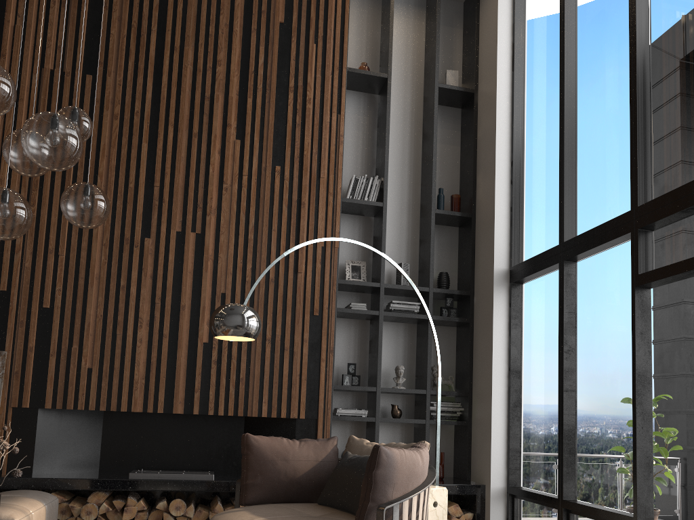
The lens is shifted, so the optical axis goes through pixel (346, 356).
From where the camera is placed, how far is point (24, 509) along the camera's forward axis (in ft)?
12.5

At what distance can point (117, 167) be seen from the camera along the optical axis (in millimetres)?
5203

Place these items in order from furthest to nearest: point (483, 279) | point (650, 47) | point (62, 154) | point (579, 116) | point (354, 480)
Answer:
point (483, 279)
point (579, 116)
point (650, 47)
point (354, 480)
point (62, 154)

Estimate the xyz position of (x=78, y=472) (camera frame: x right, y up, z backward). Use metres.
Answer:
(-2.35, -1.01, -5.19)

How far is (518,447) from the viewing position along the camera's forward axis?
5.49 metres

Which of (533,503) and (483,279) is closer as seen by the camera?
(533,503)

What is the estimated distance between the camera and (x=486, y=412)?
5605 mm

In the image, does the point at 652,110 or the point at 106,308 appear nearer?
the point at 652,110

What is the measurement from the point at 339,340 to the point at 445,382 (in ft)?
3.81

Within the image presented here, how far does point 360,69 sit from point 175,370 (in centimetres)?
353

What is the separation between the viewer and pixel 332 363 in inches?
215

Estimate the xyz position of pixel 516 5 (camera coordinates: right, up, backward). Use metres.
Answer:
(1.69, 3.51, -5.92)

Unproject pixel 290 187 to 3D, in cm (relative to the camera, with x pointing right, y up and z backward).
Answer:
(-53, 158, -554)

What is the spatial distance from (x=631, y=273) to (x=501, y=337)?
5.59 feet

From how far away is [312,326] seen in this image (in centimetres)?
547

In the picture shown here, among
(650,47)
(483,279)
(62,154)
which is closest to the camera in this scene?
(62,154)

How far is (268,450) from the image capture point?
422 cm

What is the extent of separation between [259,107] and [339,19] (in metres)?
1.26

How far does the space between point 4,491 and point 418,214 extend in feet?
15.0

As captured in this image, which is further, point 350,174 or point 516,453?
point 350,174

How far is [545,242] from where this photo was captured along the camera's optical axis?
527 cm

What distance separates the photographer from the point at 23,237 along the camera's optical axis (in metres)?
4.98

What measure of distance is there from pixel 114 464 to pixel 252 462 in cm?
191
